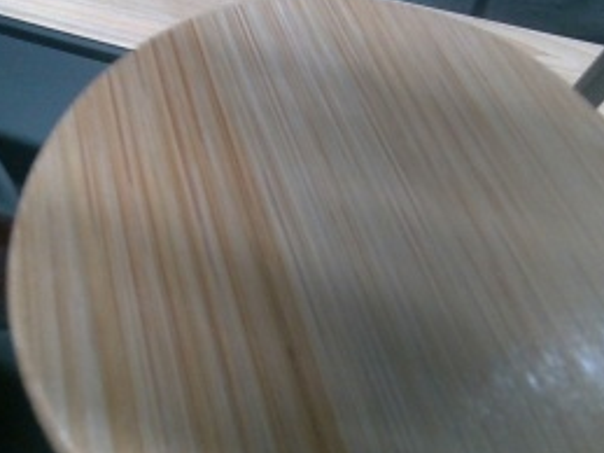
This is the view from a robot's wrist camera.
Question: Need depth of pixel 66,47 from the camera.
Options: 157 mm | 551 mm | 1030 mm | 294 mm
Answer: 294 mm

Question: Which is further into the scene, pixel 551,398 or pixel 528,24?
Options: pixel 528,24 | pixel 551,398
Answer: pixel 528,24

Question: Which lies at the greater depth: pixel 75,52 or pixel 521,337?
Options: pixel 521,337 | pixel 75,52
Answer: pixel 75,52

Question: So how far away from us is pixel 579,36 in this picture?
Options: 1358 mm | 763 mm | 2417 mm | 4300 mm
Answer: 1358 mm

